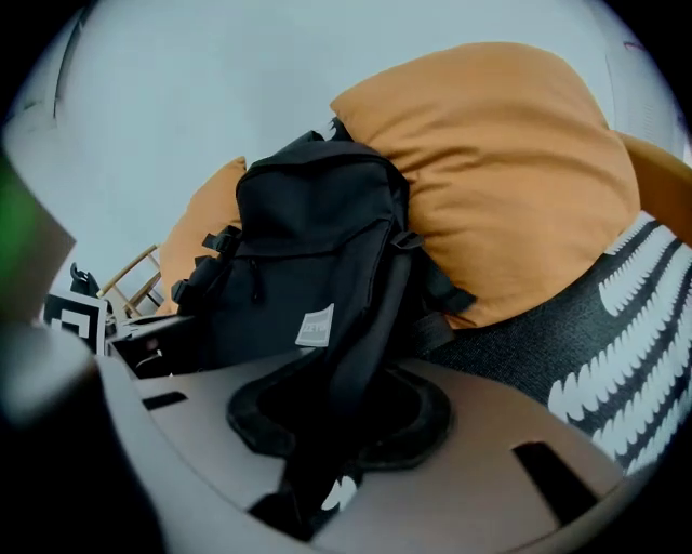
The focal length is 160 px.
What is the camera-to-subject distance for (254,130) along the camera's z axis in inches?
11.44

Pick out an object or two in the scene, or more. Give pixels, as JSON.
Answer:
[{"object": "padded shoulder strap", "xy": [372, 315]}]

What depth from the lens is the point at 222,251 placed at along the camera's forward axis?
0.190 m

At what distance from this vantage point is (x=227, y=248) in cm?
19.3

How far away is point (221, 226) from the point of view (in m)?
0.278
